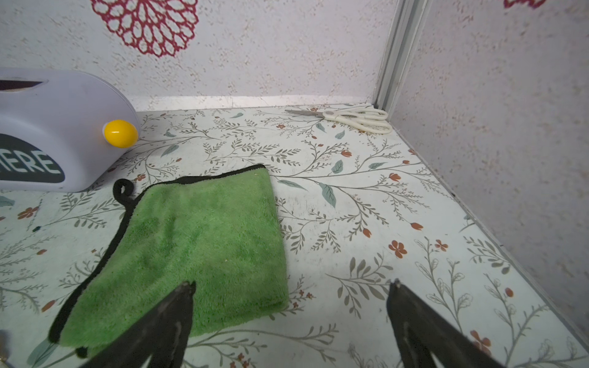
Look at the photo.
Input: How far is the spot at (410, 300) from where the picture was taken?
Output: around 77 millimetres
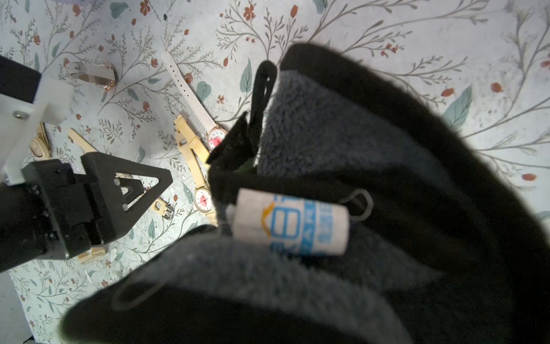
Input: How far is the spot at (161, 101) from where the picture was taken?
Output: around 251 millimetres
